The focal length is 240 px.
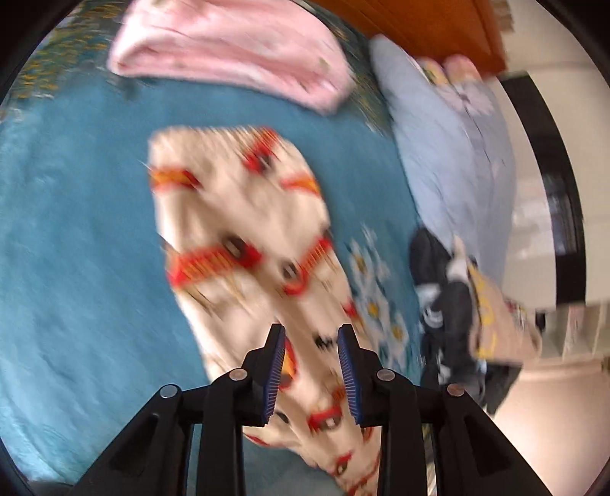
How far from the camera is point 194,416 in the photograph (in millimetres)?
63

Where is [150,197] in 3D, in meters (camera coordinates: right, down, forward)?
(-0.113, -0.050, 0.134)

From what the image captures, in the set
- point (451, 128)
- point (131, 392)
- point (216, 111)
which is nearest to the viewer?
point (131, 392)

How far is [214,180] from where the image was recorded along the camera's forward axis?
5.95 inches

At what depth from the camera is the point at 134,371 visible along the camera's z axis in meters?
0.11

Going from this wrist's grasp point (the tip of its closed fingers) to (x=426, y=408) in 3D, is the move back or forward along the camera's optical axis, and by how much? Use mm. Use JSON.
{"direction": "back", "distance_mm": 66}

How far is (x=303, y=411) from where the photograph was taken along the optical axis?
0.579ft

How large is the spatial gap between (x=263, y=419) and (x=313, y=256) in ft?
0.56

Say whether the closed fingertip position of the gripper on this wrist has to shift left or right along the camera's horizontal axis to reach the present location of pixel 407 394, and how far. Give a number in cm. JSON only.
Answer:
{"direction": "right", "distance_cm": 3.4}

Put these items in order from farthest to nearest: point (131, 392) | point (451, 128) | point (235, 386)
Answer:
point (451, 128) → point (131, 392) → point (235, 386)

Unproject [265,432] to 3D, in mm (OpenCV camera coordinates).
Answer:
(-34, 132, 152)

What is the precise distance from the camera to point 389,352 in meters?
0.31

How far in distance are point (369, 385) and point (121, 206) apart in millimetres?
178

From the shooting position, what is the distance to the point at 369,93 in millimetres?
399

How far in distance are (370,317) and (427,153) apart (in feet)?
1.16

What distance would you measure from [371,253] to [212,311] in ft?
0.75

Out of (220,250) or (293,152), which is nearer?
(220,250)

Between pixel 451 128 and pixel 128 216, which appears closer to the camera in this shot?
pixel 128 216

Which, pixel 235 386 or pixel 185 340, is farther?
pixel 185 340

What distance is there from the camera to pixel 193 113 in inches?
6.17

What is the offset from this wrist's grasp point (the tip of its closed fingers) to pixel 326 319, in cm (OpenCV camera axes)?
(1.9, 1.6, 9.5)

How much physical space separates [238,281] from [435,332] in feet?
1.12

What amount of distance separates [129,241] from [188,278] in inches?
2.10

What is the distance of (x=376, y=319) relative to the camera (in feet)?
0.98

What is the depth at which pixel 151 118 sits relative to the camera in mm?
130

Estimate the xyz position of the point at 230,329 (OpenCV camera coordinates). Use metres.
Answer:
(-0.052, 0.041, 0.146)

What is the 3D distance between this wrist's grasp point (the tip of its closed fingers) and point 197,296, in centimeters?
7.1
